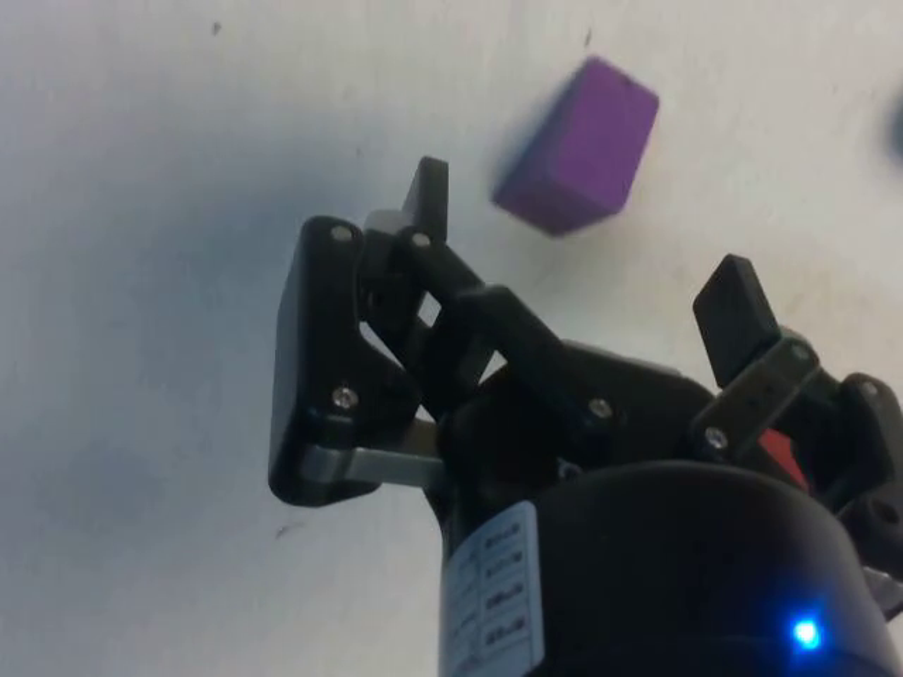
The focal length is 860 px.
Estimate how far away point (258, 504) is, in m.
0.379
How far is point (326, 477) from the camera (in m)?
0.147
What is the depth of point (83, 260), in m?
0.305
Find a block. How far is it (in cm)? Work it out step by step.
Position in the image: (574, 145)
Opposite edges: (538, 227), (635, 82)
Apparent size = √((635 - 538)² + (227 - 82)²) = 174 px
True size ≈ 5.7 cm
Distance = focal length × true size / apparent size = 860 × 5.7 / 174 = 28.2 cm
